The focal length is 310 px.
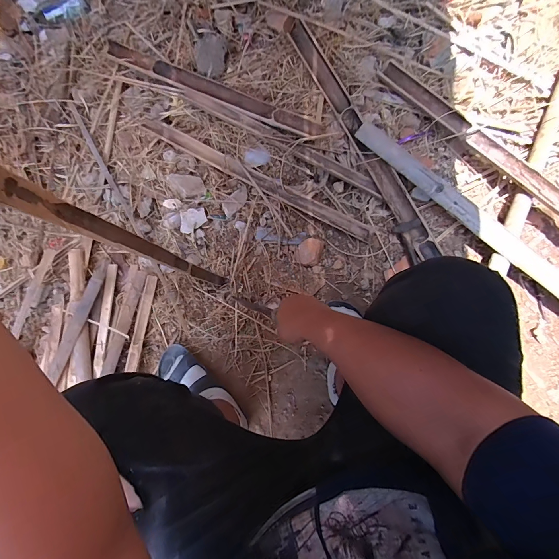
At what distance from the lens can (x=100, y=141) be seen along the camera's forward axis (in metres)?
0.899

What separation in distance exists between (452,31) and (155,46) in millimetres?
980

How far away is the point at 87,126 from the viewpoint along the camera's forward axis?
91.5 cm

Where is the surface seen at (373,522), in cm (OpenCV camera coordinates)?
(8.7, 22.3, 28.6)

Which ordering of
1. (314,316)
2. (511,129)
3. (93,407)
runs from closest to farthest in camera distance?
(93,407) → (314,316) → (511,129)

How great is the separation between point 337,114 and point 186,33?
0.552 metres

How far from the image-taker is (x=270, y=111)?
2.868 feet

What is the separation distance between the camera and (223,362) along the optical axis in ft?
2.539

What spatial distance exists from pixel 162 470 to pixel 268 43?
3.884 ft

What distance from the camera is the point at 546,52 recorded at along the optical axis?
1.004m

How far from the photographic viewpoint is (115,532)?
20.6cm

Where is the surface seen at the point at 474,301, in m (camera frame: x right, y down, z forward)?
(0.243, 0.027, 0.388)

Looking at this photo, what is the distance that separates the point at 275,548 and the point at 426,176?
827 millimetres

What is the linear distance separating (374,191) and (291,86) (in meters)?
0.415

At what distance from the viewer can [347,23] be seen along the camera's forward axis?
101.5 centimetres

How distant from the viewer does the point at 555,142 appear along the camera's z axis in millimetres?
922

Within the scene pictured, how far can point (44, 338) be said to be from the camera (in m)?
0.787

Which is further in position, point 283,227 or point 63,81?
point 63,81

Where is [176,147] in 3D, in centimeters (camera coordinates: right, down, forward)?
(-29.3, -37.8, 88.3)

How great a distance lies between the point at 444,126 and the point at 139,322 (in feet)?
3.202

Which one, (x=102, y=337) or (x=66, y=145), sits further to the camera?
(x=66, y=145)

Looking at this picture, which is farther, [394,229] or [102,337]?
[394,229]

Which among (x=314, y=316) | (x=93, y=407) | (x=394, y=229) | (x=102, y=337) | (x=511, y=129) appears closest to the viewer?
(x=93, y=407)
